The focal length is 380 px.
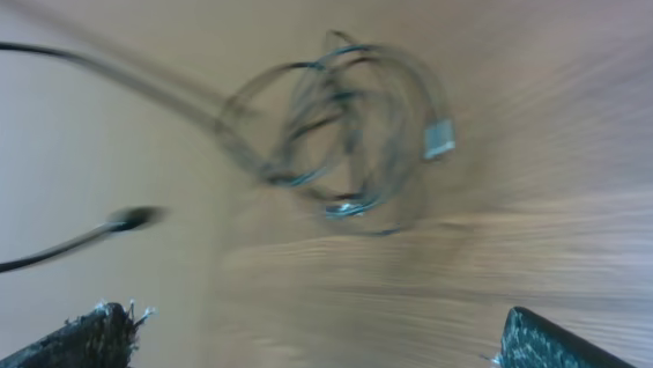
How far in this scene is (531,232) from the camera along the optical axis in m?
0.308

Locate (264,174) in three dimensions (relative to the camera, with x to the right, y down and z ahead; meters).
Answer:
(-0.147, -0.023, 0.882)

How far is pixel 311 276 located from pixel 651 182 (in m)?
0.426

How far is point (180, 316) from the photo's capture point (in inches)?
33.89

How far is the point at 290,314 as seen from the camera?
588mm

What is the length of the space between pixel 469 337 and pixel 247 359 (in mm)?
468

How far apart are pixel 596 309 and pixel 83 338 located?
29.9 centimetres

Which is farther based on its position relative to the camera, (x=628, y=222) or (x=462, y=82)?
(x=462, y=82)

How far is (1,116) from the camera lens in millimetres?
742

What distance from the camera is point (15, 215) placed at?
72.9 centimetres

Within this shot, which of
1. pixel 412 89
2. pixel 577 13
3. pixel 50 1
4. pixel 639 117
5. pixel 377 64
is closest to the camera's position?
pixel 639 117

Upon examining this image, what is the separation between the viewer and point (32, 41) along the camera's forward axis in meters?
0.788

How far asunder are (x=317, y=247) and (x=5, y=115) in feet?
2.287

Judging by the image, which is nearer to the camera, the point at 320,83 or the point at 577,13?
the point at 577,13

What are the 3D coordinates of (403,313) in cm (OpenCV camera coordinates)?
(8.2, 13.7, 39.6)

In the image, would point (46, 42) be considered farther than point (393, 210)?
Yes

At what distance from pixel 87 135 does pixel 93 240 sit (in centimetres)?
23.1

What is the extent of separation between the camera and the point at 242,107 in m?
1.008

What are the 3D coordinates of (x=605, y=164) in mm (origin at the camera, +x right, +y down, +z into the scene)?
(206, -14, 277)

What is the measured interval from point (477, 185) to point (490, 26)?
0.609 ft

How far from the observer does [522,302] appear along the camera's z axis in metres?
0.296

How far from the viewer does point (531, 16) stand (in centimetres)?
37.3

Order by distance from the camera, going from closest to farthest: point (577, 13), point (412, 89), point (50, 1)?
1. point (577, 13)
2. point (412, 89)
3. point (50, 1)
